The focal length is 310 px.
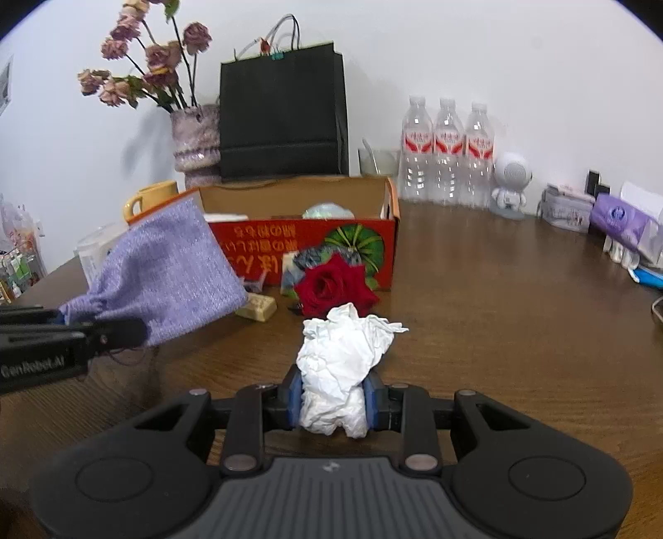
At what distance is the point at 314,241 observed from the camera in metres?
0.269

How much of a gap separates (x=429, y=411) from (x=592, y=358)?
22.0cm

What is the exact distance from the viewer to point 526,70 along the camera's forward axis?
16.22 inches

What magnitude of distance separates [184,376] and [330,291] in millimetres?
121

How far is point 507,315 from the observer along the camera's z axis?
0.248 m

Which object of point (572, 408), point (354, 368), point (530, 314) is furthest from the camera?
point (530, 314)

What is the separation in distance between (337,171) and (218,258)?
1.270 feet

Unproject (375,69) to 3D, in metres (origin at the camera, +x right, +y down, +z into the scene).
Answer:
(0.090, -0.479, 0.506)

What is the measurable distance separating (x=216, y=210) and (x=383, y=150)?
1.182 ft

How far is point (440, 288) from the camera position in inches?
11.46

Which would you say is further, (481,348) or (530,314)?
(530,314)

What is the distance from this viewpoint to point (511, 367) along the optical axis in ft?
0.633

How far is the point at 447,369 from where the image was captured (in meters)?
0.198

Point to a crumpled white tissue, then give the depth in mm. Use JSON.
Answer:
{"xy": [342, 365], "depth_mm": 128}

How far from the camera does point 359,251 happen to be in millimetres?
268

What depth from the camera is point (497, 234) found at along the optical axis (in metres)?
0.434

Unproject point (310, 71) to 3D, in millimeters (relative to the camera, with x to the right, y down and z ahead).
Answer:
(-39, -415, 448)

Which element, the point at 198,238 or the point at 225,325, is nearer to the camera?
the point at 198,238
